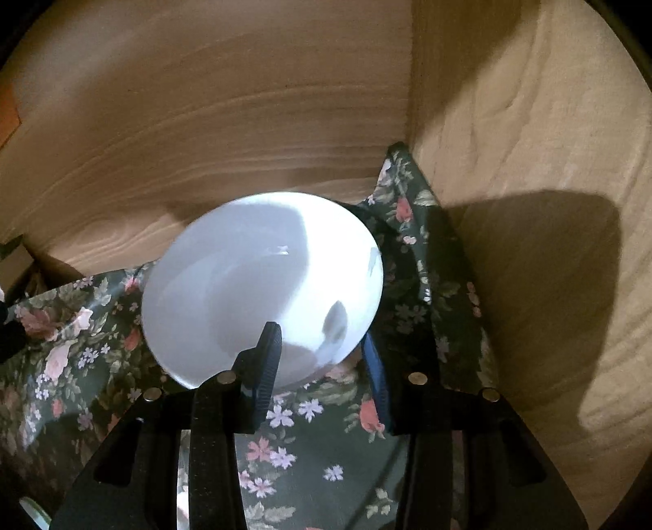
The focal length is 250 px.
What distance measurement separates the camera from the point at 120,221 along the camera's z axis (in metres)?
0.175

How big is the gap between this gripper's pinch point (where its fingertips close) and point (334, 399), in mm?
37

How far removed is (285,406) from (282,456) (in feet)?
0.099

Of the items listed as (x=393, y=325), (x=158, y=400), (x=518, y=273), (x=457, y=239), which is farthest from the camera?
(x=393, y=325)

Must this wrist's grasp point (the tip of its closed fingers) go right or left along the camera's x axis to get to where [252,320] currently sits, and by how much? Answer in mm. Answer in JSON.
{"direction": "left", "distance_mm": 47}

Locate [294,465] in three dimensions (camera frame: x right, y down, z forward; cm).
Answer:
(-1.3, 10.5, 10.6)

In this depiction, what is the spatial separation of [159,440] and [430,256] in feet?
0.463

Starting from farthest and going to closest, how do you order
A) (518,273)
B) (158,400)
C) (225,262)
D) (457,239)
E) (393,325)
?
(225,262) → (393,325) → (457,239) → (518,273) → (158,400)

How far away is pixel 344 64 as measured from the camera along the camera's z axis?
4.77 inches

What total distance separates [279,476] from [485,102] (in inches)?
8.35

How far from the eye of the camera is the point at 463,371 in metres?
0.095

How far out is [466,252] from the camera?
4.79 inches

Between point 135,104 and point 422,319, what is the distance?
0.249m

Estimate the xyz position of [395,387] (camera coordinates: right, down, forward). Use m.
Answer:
(0.024, 0.037, 0.072)

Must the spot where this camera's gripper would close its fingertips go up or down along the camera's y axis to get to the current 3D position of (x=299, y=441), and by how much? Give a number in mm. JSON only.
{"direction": "down", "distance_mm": 57}

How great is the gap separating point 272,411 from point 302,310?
69 millimetres

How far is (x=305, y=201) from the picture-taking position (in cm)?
17.5

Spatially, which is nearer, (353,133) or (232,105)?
(232,105)

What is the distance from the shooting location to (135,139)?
12.8 cm

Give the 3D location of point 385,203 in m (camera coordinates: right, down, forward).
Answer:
(0.051, -0.051, 0.183)

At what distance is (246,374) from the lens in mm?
78

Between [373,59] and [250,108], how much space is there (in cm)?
8.8

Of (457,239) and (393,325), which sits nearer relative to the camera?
(457,239)

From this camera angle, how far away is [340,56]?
0.382 feet

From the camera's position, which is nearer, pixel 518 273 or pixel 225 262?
pixel 518 273

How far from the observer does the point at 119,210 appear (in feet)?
0.544

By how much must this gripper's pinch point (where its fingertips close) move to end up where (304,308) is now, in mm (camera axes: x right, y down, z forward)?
(-11, -11, 37)
